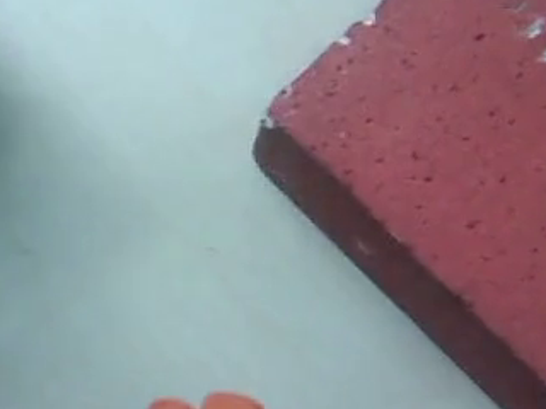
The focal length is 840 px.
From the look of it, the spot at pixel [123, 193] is 10.7 inches from the camera.
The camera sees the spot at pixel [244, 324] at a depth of 10.4 inches.
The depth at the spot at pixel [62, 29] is 11.1 inches.
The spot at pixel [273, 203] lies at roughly 10.8 inches from the camera.
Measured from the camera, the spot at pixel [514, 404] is 9.9 inches away.
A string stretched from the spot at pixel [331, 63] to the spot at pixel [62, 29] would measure 4.0 inches.
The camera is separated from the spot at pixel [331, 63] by 9.3 inches.
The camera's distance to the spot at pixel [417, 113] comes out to 9.2 inches.
